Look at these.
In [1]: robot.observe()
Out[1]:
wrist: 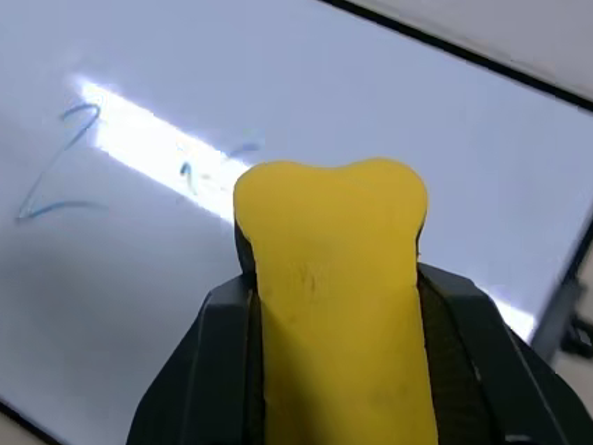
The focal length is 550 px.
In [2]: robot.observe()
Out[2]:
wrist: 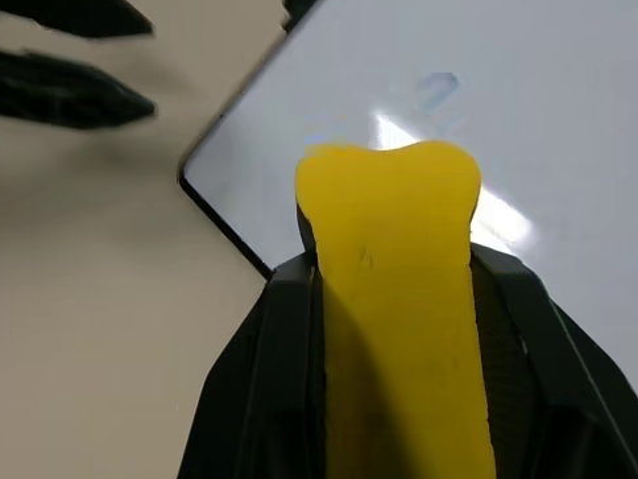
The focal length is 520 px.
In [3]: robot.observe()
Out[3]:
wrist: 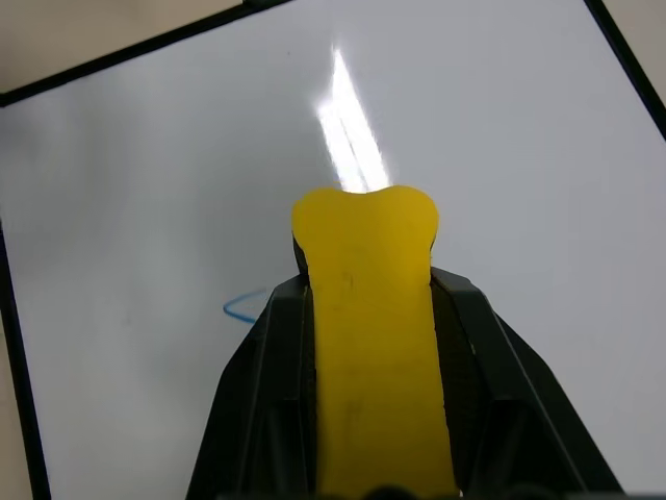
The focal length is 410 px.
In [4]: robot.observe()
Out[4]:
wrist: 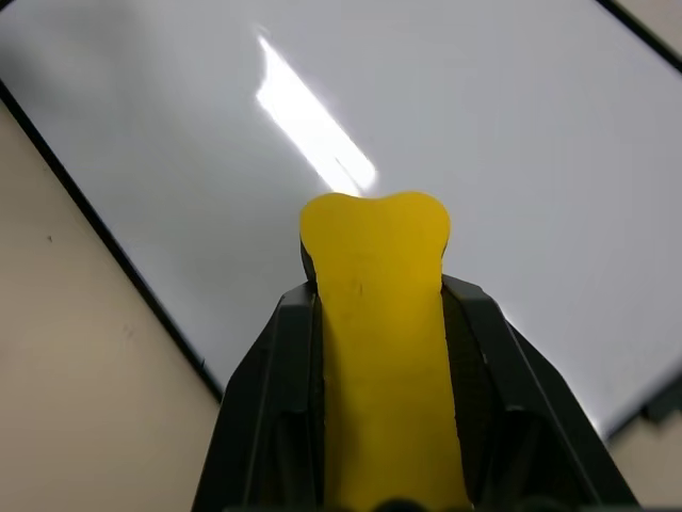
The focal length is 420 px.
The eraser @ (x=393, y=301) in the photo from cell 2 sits 8.7 cm from the camera.
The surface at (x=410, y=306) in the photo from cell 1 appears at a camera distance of 9.0 cm.
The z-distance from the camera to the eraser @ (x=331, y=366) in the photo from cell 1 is 8.5 cm.
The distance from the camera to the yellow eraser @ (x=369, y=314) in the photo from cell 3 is 8.2 cm.
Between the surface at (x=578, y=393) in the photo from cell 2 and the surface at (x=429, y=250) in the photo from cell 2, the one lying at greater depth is the surface at (x=429, y=250) in the photo from cell 2.
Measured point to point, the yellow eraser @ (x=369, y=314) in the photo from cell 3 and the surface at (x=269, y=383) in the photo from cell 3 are 2.8 cm apart.
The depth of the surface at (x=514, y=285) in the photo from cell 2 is 7.9 cm.
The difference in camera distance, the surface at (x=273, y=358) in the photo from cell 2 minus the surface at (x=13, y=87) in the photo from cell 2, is -12.5 cm.
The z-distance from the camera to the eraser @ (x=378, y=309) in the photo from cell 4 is 8.6 cm.
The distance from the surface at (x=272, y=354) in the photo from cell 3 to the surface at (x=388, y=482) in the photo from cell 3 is 3.0 cm.
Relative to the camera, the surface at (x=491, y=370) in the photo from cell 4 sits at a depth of 6.5 cm.
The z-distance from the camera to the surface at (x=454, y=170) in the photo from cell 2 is 10.0 cm.
